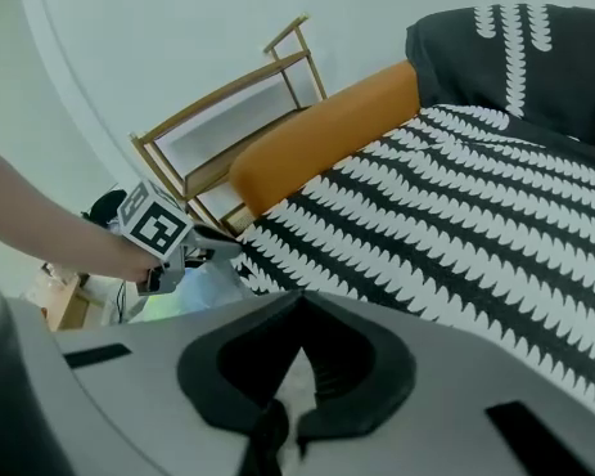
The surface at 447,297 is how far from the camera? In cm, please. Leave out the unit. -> 17.7
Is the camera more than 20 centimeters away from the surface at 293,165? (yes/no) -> yes
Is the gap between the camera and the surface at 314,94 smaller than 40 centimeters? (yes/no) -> no
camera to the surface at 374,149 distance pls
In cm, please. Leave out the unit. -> 32.3
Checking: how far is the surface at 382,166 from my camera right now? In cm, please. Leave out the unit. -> 30.3
